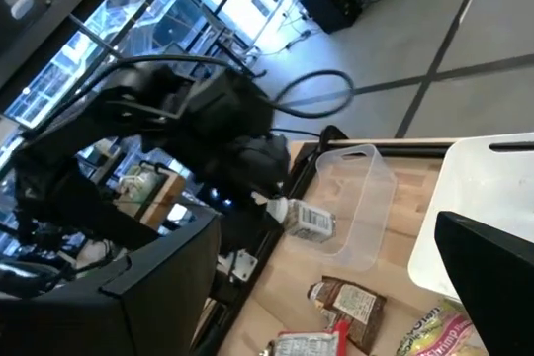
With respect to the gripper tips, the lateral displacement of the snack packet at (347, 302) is fifty-two millimetres to the right.
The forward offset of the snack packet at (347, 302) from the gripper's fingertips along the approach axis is two hundred eighty-two millimetres.
